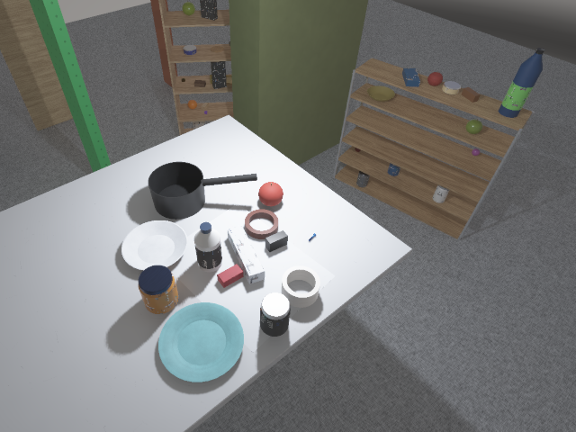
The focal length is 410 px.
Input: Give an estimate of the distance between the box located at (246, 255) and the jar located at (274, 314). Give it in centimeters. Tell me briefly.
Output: ~23.5 cm
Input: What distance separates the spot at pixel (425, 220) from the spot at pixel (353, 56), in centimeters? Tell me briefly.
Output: It comes to 113.3 cm.
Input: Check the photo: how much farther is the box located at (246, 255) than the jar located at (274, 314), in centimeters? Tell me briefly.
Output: Around 18.4 cm, I think.
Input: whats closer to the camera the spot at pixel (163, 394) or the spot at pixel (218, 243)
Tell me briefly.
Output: Going with the spot at pixel (163, 394).
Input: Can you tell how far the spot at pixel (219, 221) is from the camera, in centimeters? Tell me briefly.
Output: 124.9 cm or so.
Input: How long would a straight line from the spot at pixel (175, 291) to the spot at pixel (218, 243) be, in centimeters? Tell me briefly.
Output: Estimated: 16.2 cm.
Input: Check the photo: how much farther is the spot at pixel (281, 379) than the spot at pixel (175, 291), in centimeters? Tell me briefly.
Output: Depth difference is 84.9 cm.
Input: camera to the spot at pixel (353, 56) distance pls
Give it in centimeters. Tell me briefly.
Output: It's about 262.8 cm away.
